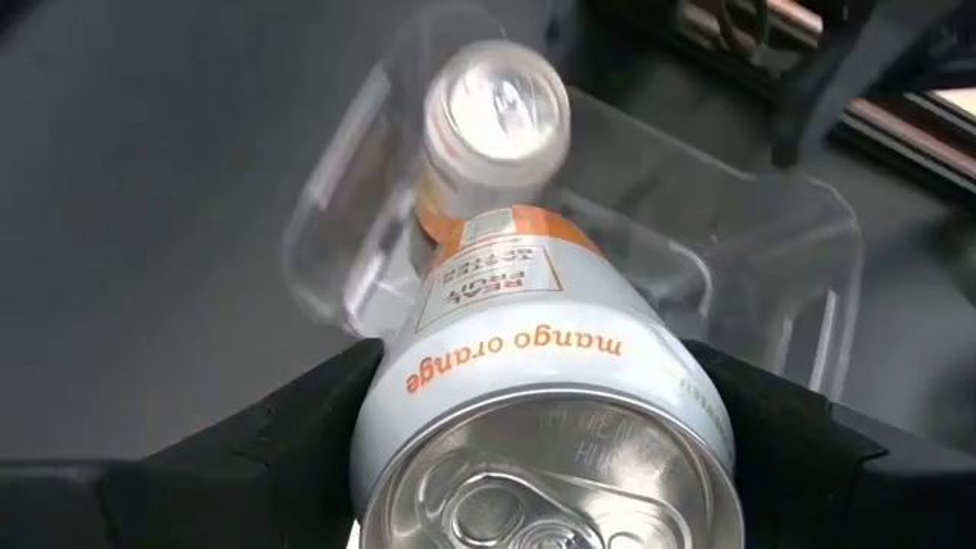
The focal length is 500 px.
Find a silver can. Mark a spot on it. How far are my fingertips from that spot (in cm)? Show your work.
Where the fingertips would meet: pixel (538, 366), depth ~ 11.0 cm
Silver can: pixel (496, 105), depth ~ 21.2 cm
Ahead = object depth - fingertip depth = 21.2 - 11.0 = 10.2 cm
Right of the fingertips ~ -0.8 cm
Down from the fingertips ~ -9.4 cm
Distance = sqrt(ahead**2 + right**2 + down**2) = sqrt(10.2**2 + (-0.8)**2 + (-9.4)**2) = 13.9 cm
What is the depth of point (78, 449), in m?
0.27
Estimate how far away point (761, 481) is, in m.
0.08
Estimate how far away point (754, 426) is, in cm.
7.8
